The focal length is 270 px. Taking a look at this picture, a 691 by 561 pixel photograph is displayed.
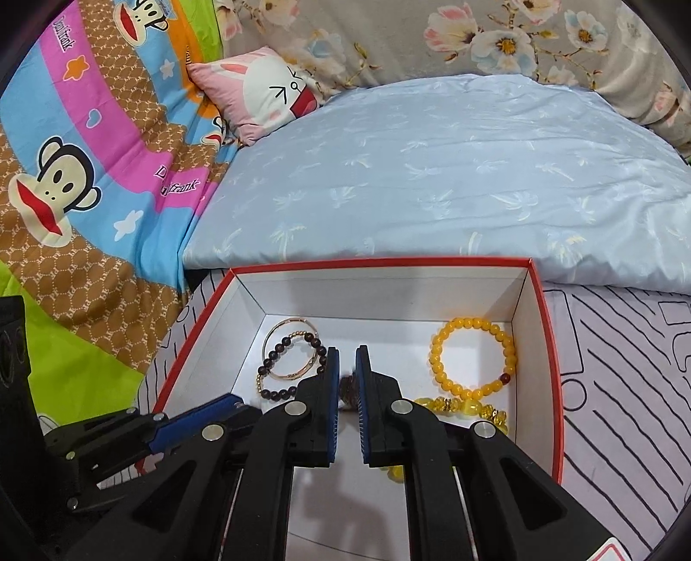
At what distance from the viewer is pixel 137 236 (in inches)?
12.69

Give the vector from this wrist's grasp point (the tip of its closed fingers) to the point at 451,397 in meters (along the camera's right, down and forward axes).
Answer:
(0.067, 0.033, 0.026)

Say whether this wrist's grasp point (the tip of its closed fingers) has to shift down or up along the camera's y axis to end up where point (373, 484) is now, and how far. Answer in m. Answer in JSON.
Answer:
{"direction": "down", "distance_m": 0.082}

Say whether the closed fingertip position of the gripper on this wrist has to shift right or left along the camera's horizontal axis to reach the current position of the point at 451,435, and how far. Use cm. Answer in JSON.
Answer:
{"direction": "right", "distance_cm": 3.0}

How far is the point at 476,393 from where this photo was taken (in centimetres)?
14.7

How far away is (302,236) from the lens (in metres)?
0.258

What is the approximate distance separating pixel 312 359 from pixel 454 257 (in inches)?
5.04

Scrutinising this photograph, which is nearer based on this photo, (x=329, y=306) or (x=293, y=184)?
(x=329, y=306)

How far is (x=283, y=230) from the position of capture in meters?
0.275

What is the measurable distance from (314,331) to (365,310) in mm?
47

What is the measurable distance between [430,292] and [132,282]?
399 millimetres

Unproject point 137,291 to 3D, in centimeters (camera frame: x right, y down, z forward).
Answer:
(-31.6, 0.2, 31.5)

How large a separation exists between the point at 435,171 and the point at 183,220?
36.8 centimetres

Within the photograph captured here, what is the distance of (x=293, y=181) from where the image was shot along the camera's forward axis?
0.353 meters

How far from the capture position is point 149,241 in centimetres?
34.1

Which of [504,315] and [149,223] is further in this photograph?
[149,223]

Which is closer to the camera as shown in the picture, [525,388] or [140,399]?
[525,388]

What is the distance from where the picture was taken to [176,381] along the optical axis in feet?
0.508

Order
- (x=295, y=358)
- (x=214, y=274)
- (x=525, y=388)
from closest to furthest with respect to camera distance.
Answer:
(x=525, y=388), (x=295, y=358), (x=214, y=274)

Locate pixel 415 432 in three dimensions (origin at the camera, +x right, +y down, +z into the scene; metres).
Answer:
(0.019, 0.040, 0.066)

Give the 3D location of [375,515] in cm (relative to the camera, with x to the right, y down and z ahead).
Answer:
(1.7, 13.4, 11.8)

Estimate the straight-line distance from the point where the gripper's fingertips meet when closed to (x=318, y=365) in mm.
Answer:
76

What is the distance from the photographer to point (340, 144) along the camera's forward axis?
41.1 centimetres

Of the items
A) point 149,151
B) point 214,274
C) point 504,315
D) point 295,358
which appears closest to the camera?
point 504,315

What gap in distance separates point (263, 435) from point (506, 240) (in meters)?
0.206

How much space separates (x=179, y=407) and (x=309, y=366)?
4.23 inches

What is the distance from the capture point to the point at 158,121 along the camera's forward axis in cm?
41.4
